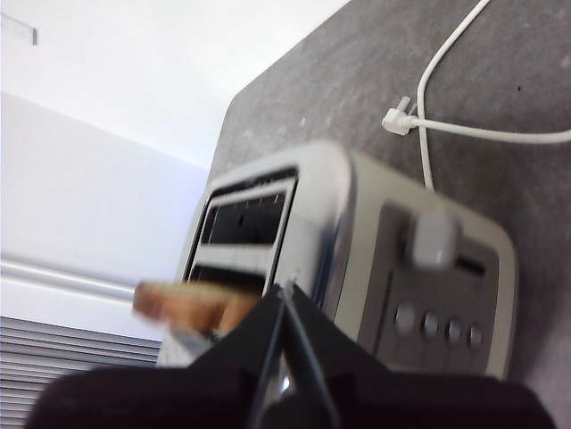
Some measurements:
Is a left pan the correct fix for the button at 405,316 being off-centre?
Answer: no
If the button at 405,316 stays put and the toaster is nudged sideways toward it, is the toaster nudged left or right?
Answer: right
